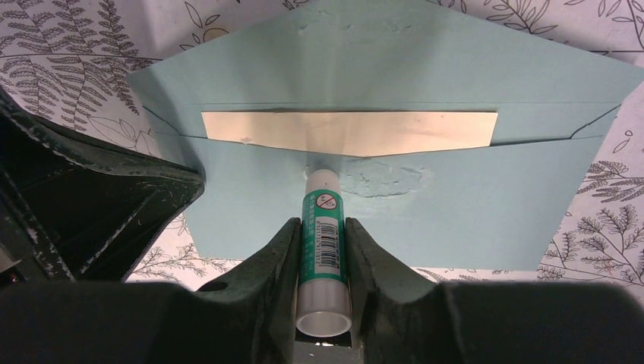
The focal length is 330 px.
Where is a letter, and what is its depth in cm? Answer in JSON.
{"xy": [349, 130], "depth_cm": 16.1}
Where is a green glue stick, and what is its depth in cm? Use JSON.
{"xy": [322, 216], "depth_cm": 13.9}
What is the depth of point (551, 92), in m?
0.14
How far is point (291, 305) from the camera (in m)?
0.11
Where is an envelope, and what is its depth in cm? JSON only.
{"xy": [471, 197], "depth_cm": 17.8}
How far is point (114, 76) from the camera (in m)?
0.15
